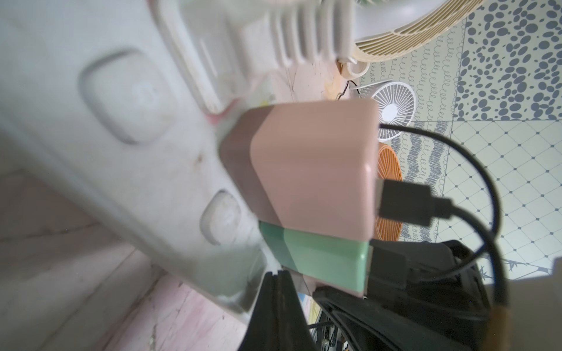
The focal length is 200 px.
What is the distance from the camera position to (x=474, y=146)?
1.674 ft

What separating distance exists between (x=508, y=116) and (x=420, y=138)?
175 millimetres

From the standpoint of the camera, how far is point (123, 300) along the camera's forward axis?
6.9 cm

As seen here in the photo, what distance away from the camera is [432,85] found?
1.777 feet

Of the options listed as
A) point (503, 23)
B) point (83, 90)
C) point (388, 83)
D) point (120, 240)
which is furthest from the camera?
point (503, 23)

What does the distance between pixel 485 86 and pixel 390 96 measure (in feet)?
0.95

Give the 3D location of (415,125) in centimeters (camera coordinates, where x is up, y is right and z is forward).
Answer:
(13.4, 38.2, 56.5)

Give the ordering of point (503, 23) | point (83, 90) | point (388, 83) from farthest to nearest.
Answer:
1. point (503, 23)
2. point (388, 83)
3. point (83, 90)

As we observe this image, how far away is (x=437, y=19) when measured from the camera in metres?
0.23

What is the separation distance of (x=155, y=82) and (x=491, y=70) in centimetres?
73.6

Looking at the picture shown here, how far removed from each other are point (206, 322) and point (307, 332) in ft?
0.23

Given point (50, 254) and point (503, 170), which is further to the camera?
point (503, 170)

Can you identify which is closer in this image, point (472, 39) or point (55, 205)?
point (55, 205)

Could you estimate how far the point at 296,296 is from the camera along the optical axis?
7.7 cm

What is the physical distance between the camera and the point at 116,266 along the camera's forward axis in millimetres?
66

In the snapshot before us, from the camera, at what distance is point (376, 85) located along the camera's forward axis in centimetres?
41.3

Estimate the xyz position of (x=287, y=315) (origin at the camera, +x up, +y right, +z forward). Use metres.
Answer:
(-0.045, 0.002, 0.068)

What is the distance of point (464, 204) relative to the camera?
1.731 ft

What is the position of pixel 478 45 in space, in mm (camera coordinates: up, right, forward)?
(305, 495, 494)

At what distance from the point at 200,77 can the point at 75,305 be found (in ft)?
0.23

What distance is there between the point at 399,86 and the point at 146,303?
49.7 cm

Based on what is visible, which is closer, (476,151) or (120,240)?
(120,240)

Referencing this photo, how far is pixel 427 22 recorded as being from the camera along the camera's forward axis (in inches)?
8.85
